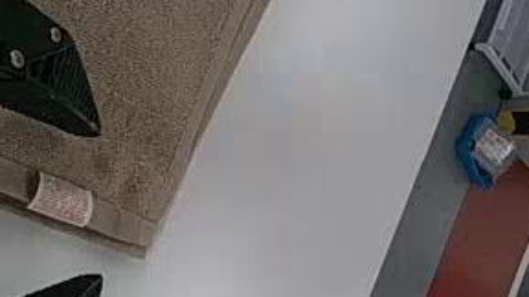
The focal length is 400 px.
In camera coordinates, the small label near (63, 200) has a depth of 18.9 cm.
